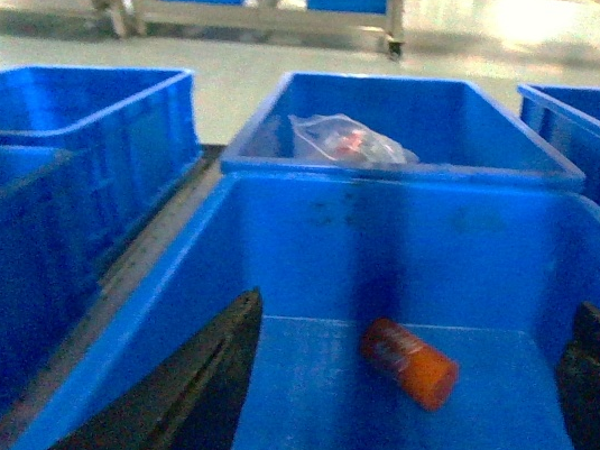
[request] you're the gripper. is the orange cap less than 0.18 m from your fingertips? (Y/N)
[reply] N
